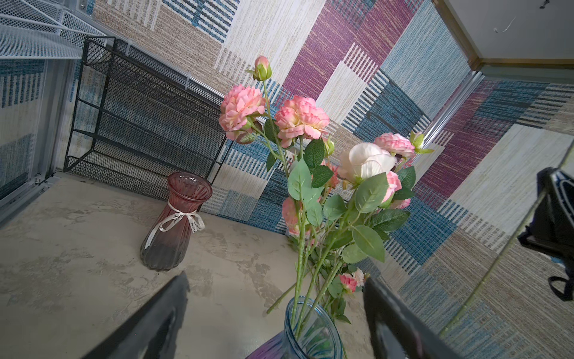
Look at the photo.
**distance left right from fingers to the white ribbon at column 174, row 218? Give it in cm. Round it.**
Left by 21 cm

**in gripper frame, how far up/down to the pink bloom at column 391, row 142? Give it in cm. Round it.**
Down by 3 cm

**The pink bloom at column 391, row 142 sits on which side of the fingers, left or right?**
Right

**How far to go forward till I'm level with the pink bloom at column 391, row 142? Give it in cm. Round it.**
28 cm

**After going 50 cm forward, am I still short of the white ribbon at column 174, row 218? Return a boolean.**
False

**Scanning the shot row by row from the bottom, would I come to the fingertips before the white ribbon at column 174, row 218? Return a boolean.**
True

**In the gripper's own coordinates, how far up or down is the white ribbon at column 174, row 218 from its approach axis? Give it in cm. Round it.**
Down by 19 cm

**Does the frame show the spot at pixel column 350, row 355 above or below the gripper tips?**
Below

